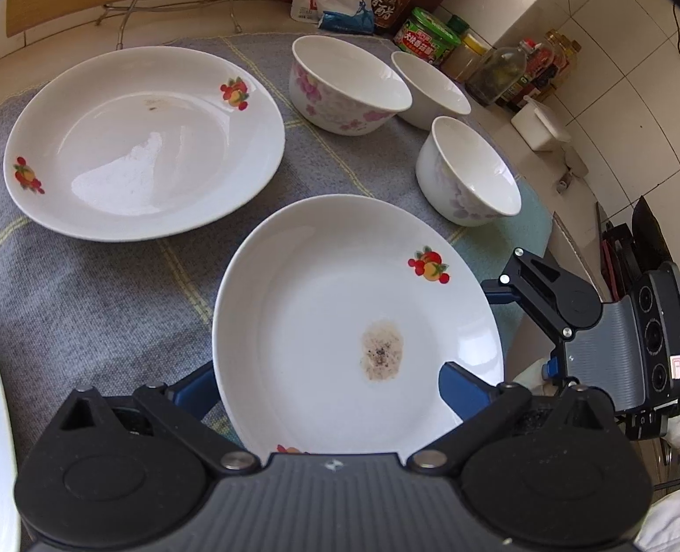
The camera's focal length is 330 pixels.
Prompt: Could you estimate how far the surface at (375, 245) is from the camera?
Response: ~20.8 cm.

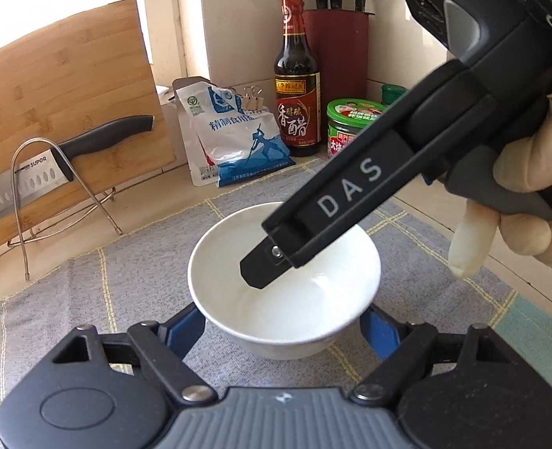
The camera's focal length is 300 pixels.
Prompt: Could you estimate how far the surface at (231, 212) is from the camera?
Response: ~33.8 cm.

